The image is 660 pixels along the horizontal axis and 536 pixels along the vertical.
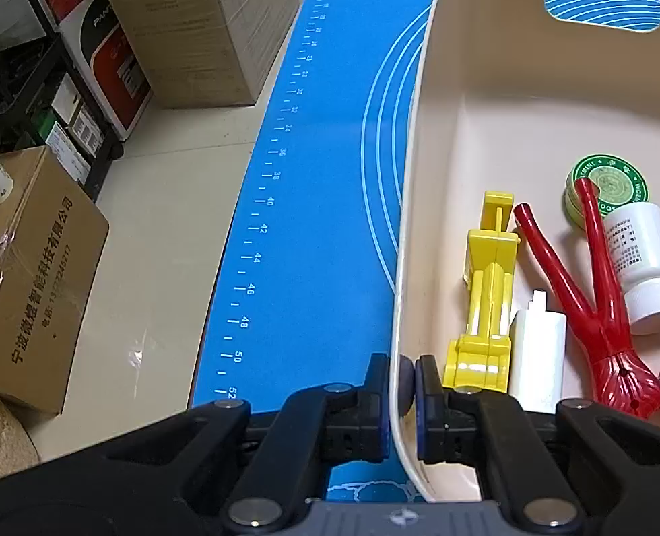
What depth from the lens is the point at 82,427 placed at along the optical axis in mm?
745

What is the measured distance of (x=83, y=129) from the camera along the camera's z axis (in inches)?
36.12

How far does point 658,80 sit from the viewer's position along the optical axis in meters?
0.272

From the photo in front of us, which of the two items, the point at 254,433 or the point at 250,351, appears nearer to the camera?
the point at 254,433

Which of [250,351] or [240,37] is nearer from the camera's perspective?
[250,351]

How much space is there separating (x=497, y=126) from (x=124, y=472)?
0.303 meters

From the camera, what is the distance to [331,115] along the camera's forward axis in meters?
0.337

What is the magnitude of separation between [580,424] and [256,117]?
101.3 cm

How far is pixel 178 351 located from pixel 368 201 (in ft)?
1.911

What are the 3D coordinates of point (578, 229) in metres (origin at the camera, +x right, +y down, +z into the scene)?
(0.139, -0.021, 0.258)

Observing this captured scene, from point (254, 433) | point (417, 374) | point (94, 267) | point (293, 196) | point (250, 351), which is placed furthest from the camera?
point (94, 267)

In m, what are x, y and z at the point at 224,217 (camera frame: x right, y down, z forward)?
(-0.193, -0.090, 0.899)

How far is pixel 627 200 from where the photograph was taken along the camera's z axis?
0.788 ft

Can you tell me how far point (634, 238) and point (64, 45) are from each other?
0.974 metres

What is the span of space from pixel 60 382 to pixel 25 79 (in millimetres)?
534

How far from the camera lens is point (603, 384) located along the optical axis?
19.5cm

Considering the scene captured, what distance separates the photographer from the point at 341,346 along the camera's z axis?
0.255 m

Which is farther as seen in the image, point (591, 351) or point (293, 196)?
point (293, 196)

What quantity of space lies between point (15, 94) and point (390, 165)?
0.766 m

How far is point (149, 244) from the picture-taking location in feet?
2.944

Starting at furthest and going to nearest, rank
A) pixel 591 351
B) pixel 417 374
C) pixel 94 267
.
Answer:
pixel 94 267 > pixel 591 351 > pixel 417 374

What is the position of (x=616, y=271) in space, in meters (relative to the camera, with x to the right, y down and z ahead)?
(0.137, 0.003, 0.214)

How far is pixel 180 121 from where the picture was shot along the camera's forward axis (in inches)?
41.28
